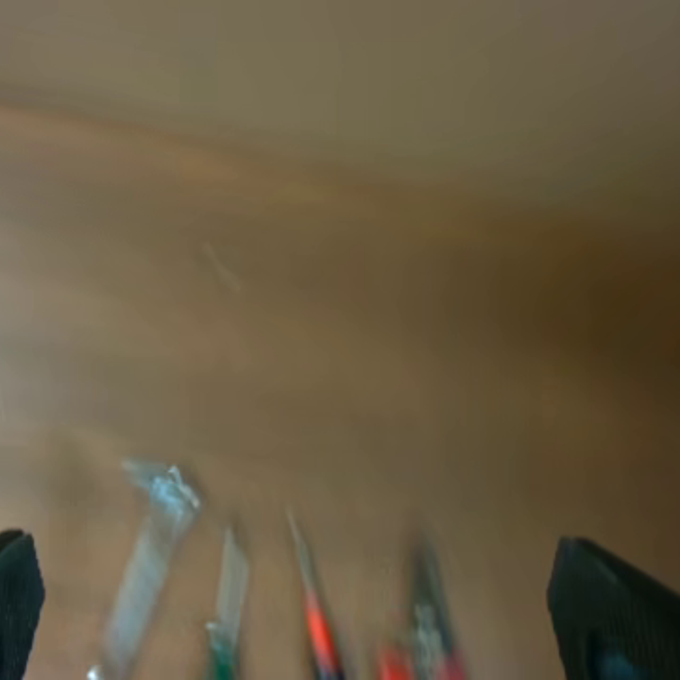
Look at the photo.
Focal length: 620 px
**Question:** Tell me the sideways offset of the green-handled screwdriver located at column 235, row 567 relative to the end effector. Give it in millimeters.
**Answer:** I'd say 37 millimeters left.

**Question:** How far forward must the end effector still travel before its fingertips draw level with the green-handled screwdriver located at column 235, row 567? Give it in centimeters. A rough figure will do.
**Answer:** Roughly 21 centimeters.

